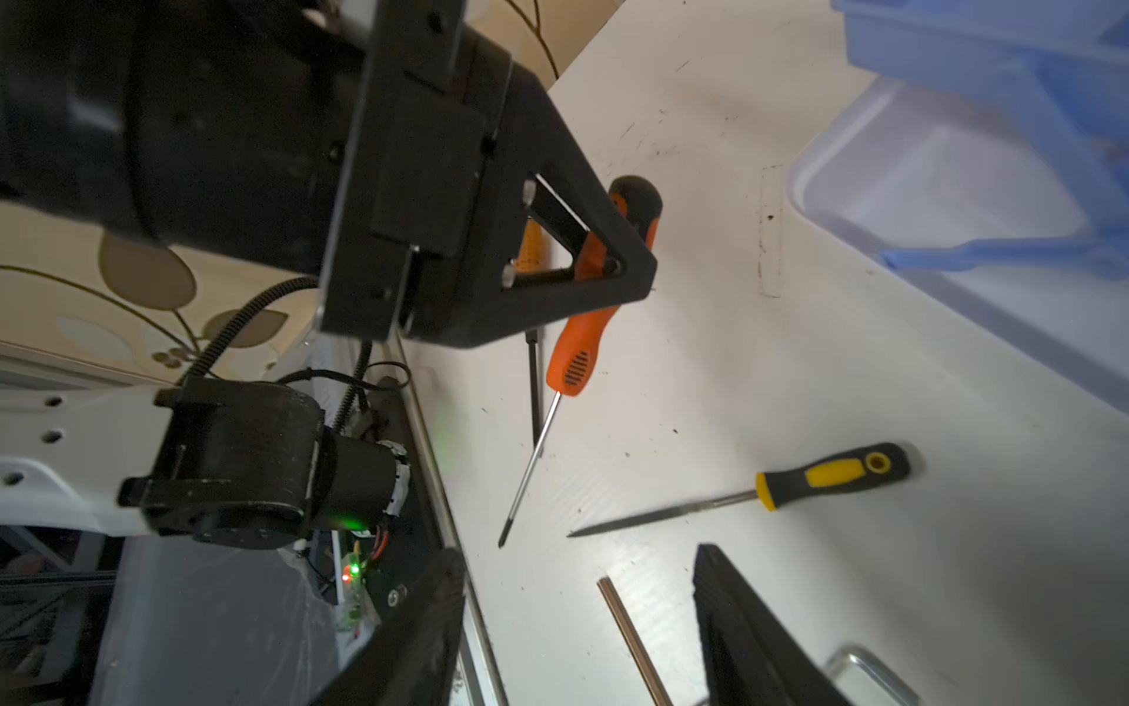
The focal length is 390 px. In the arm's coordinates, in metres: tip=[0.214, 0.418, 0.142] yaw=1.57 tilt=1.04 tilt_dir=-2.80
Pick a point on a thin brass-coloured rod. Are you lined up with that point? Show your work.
Thin brass-coloured rod: at (630, 636)
Spot straight below the gripper: (705, 566)
Gap right in the picture ≈ -0.043 m
Gap up in the picture ≈ -0.030 m
Picture right, in the arm's axes = (cos(yaw), sin(yaw)) = (cos(1.57), sin(1.57)) = (0.001, 1.000)
Picture up, in the arm's axes = (-sin(yaw), cos(yaw)) = (-1.000, 0.001)
Move = gap right × picture right + gap up × picture up = -0.043 × (0.001, 1.000) + (-0.030) × (-1.000, 0.001) = (0.030, -0.043) m
New position = tip + move = (0.214, 0.418) + (0.030, -0.043) = (0.244, 0.375) m
Distance to move = √(0.030² + (-0.043)²) = 0.052 m
Lined up (within 0.02 m)? 0.052 ≥ 0.02, so no
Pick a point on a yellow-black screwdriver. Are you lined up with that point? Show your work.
Yellow-black screwdriver: at (830, 475)
Spot straight below the gripper: (705, 566)
Gap right in the picture ≈ 0.063 m
Gap up in the picture ≈ 0.033 m
Picture right, in the arm's axes = (cos(yaw), sin(yaw)) = (cos(1.57), sin(1.57)) = (0.001, 1.000)
Picture up, in the arm's axes = (-sin(yaw), cos(yaw)) = (-1.000, 0.001)
Move = gap right × picture right + gap up × picture up = 0.063 × (0.001, 1.000) + 0.033 × (-1.000, 0.001) = (-0.033, 0.063) m
New position = tip + move = (0.214, 0.418) + (-0.033, 0.063) = (0.181, 0.481) m
Distance to move = √((-0.033)² + 0.063²) = 0.071 m
Lined up (within 0.02 m)? 0.071 ≥ 0.02, so no
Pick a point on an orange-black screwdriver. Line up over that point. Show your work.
Orange-black screwdriver: at (580, 342)
Spot straight below the gripper: (705, 566)
Gap right in the picture ≈ -0.014 m
Gap up in the picture ≈ 0.074 m
Picture right, in the arm's axes = (cos(yaw), sin(yaw)) = (cos(1.57), sin(1.57)) = (0.001, 1.000)
Picture up, in the arm's axes = (-sin(yaw), cos(yaw)) = (-1.000, 0.001)
Move = gap right × picture right + gap up × picture up = -0.014 × (0.001, 1.000) + 0.074 × (-1.000, 0.001) = (-0.074, -0.014) m
New position = tip + move = (0.214, 0.418) + (-0.074, -0.014) = (0.140, 0.404) m
Distance to move = √((-0.074)² + (-0.014)²) = 0.075 m
Lined up already (within 0.02 m)? 0.075 ≥ 0.02, so no
